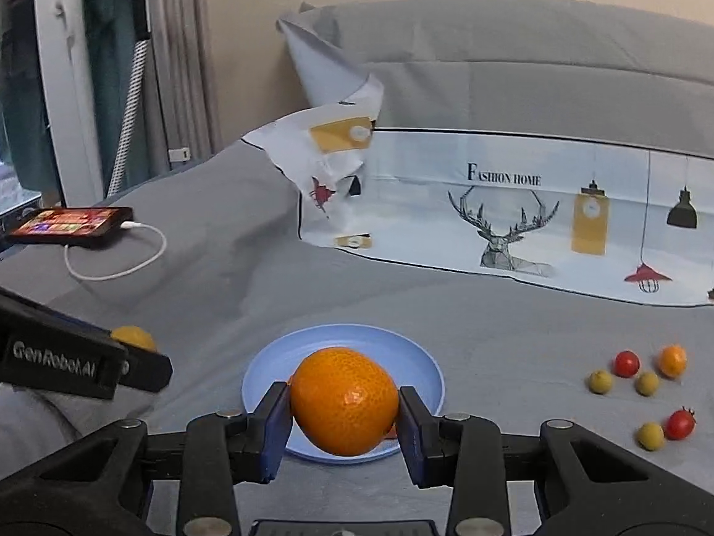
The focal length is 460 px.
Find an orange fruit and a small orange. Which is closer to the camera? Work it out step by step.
Orange fruit: at (343, 400), depth ≈ 12.2 cm
Small orange: at (673, 358), depth ≈ 42.9 cm
Comparison: 12.2 < 42.9
Closer: orange fruit
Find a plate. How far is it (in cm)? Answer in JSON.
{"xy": [405, 361], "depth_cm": 48.6}
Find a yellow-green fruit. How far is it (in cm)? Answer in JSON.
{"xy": [645, 384], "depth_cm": 41.8}
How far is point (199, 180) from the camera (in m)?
0.593
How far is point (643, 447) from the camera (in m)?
0.360
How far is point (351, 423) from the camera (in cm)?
12.0
